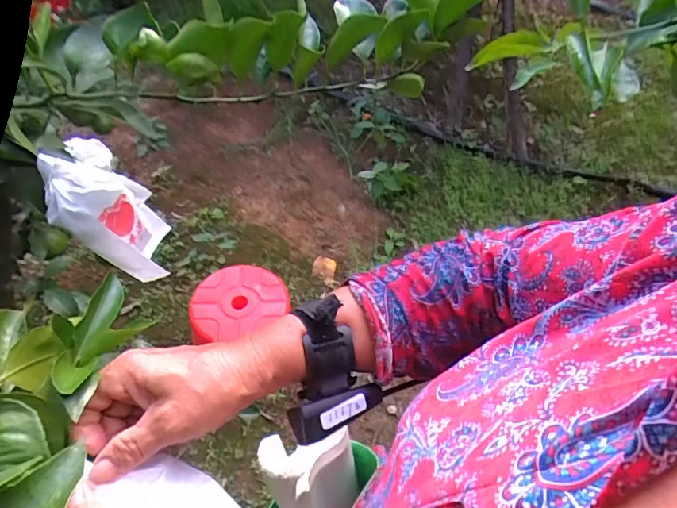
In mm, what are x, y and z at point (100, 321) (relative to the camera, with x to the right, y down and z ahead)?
(-176, 50, 344)

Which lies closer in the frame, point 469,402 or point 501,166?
point 469,402

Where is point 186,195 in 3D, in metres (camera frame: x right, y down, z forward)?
(-0.566, -0.217, 1.727)

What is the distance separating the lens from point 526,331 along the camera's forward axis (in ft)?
0.929

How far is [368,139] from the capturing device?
190.0 centimetres

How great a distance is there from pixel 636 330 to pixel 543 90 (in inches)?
75.73

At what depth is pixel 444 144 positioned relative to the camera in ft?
6.216

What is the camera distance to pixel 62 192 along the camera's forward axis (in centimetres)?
43.4

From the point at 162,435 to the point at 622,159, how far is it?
1.844m

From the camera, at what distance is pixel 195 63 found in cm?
36.1

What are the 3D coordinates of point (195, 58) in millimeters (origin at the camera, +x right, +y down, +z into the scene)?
(-110, -151, 358)

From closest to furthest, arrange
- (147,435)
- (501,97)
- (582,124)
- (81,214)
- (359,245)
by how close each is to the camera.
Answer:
(147,435)
(81,214)
(359,245)
(582,124)
(501,97)

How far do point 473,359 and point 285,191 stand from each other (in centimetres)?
154.9

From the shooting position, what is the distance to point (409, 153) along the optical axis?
1899mm

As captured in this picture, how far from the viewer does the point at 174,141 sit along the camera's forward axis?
1810mm

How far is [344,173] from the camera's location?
1842 millimetres

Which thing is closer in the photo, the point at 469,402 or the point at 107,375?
the point at 469,402

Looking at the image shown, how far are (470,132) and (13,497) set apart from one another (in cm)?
197.7

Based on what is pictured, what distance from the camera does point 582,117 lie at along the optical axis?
1.771 m

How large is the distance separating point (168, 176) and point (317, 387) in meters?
1.569

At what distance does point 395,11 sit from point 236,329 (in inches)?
34.12

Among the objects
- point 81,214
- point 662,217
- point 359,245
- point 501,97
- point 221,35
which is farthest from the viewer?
point 501,97

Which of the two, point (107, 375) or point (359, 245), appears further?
point (359, 245)
